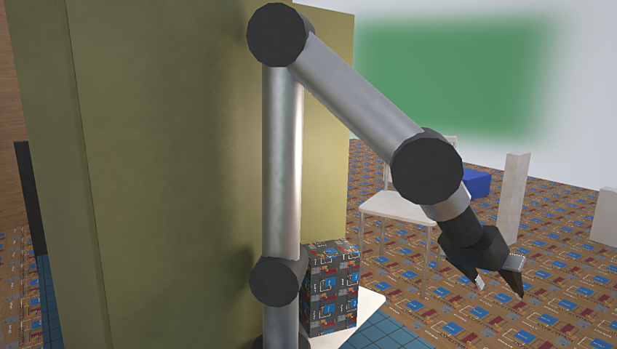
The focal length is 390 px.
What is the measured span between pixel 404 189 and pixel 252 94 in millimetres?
287

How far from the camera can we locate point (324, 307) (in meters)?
0.719

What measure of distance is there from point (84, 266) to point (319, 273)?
371 mm

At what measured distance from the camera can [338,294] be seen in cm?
72.5

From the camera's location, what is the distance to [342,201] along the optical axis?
827mm

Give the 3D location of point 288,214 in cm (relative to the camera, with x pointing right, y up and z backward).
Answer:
(-2.9, -5.8, -56.3)

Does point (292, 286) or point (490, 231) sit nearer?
point (490, 231)

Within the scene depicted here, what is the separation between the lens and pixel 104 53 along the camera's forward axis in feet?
1.408

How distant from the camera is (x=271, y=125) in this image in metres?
0.529

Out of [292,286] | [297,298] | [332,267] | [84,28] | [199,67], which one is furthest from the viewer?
[332,267]

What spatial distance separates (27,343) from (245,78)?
73.95 inches

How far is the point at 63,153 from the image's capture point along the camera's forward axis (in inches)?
18.41

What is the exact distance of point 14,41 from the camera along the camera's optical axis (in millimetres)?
526

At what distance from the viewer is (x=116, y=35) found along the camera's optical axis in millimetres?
435

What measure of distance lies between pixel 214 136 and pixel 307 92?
206 millimetres

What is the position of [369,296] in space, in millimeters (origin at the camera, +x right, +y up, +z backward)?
(138, -273, -866)

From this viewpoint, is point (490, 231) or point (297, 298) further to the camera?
point (297, 298)

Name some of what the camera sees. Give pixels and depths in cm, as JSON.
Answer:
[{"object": "box", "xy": [329, 288], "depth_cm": 71.3}]
